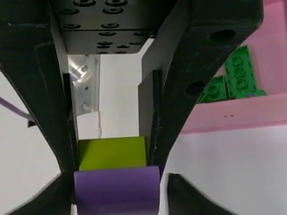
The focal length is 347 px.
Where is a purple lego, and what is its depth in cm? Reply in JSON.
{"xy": [117, 191], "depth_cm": 12.8}
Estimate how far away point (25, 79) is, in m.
0.118
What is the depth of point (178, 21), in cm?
10.8
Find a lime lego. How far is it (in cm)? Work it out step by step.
Pixel: (112, 153)
Endpoints: (80, 155), (145, 150)
Size in pixels = sqrt((145 - 80)^2 + (155 - 150)^2) = 65 px
Actual size ≈ 3.1 cm
Distance = focal length * actual size / size in pixels = 347 * 3.1 / 65 = 16.5 cm
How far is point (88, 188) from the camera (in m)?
0.128
